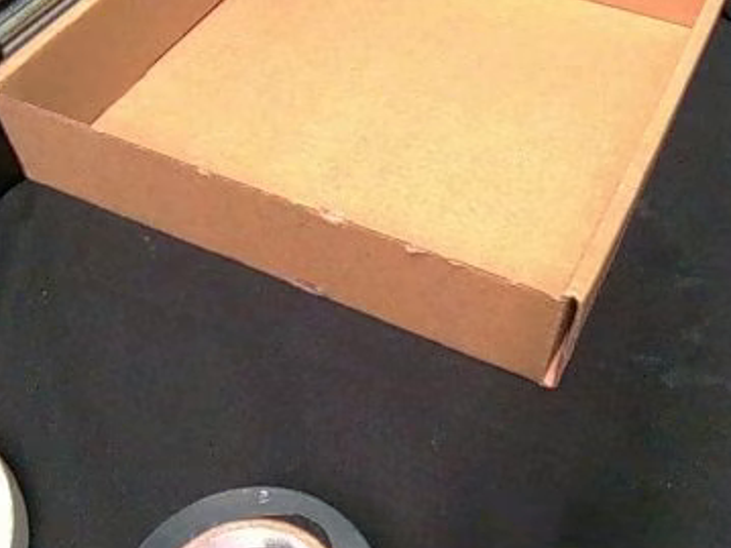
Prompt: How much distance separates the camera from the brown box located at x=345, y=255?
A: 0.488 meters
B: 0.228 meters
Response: B

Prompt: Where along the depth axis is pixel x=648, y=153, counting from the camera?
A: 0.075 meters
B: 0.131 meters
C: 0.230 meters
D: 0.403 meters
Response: C

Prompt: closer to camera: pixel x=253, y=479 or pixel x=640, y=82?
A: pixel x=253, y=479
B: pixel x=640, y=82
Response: A

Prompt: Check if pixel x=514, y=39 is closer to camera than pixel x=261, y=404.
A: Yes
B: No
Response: B

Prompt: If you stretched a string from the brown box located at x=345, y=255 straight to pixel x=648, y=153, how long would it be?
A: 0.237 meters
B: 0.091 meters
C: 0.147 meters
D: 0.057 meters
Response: B

